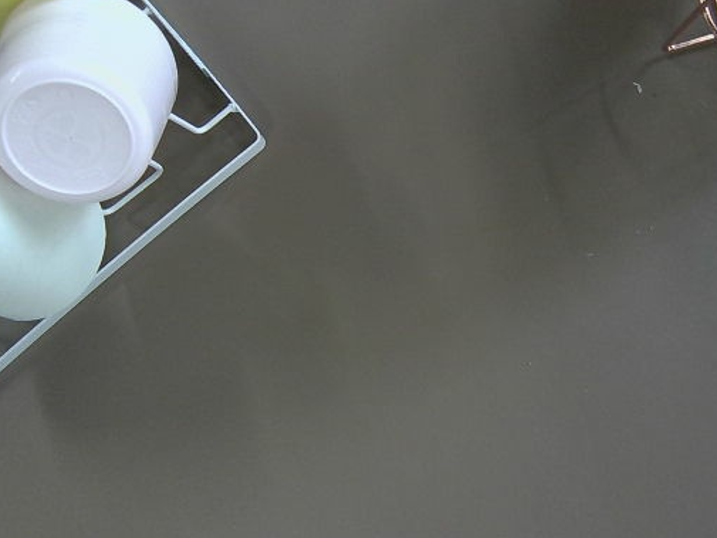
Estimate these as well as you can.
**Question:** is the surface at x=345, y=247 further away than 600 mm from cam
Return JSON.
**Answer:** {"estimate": false}

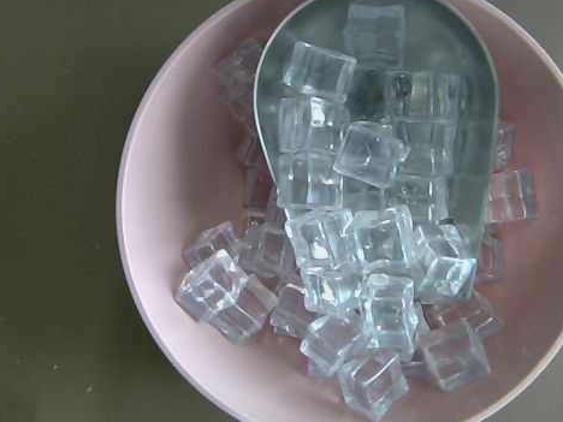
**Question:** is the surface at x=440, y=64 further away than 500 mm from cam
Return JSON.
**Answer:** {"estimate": false}

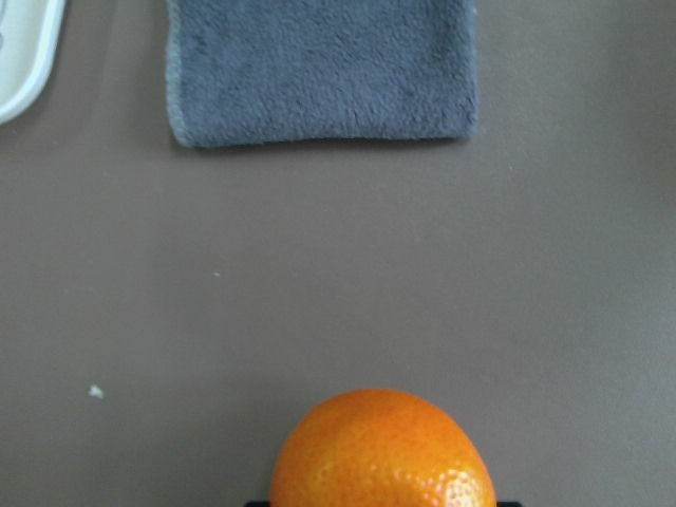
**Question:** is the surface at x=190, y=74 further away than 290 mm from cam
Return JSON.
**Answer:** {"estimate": false}

